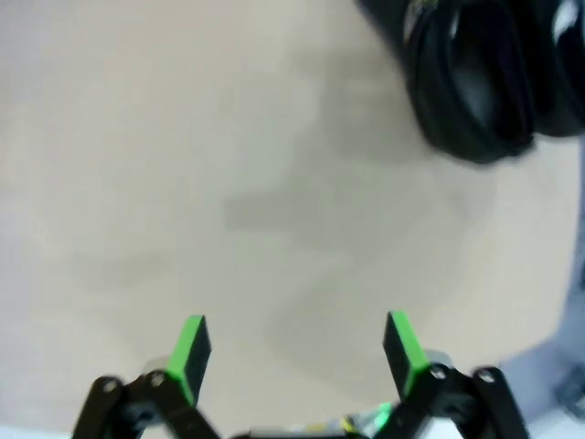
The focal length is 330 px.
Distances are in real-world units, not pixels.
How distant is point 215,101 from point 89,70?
0.12 m

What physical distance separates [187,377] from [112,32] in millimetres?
273

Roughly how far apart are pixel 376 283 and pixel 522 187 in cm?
18.8

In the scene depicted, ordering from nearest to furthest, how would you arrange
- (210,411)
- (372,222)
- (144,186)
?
(144,186) → (372,222) → (210,411)

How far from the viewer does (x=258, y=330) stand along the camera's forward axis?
31.7 centimetres

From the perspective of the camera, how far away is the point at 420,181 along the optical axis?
0.918 feet

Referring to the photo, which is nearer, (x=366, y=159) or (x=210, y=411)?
(x=366, y=159)

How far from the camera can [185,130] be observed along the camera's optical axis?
25.3cm

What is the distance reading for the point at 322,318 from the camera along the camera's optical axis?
0.32m

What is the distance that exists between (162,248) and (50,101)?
178mm

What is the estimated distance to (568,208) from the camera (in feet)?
0.99

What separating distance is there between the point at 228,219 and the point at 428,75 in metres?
0.19

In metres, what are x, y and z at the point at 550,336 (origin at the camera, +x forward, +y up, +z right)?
(0.366, -0.163, 0.384)

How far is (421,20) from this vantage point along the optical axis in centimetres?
17.2

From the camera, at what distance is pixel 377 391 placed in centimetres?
35.9

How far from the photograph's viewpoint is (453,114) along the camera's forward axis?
0.19 meters

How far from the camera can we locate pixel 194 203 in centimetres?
27.3

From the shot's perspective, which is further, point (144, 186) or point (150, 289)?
point (150, 289)

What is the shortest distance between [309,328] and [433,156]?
20.2cm

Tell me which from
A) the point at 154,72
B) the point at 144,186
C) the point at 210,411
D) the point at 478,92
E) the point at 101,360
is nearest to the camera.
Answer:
the point at 478,92

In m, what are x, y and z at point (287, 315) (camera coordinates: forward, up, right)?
(0.314, -0.087, -0.005)

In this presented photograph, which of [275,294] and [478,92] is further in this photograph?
[275,294]

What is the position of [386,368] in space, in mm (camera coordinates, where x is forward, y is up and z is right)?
(347, -163, 108)
